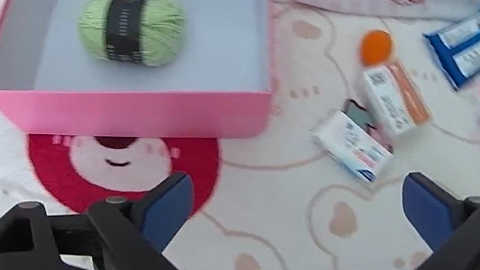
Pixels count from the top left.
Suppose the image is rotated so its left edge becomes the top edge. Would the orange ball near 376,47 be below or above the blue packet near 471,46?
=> above
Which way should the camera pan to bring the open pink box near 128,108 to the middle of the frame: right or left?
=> left
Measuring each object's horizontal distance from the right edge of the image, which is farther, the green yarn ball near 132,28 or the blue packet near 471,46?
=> the green yarn ball
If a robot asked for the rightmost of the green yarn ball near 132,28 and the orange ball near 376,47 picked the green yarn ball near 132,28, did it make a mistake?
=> yes
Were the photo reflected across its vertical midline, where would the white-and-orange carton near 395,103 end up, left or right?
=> left
